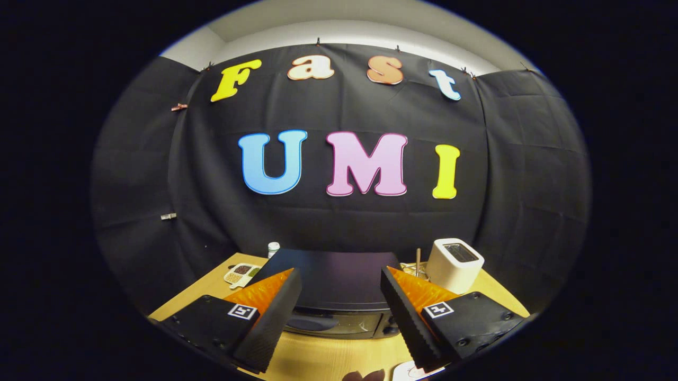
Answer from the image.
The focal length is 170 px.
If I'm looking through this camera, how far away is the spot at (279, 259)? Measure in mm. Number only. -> 405
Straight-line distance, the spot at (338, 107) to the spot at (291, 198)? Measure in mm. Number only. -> 504
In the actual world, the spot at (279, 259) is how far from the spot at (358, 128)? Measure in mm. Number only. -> 631
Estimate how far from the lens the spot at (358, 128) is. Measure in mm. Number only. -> 679
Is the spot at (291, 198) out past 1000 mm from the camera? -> No
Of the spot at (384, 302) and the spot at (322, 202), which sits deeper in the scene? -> spot at (322, 202)
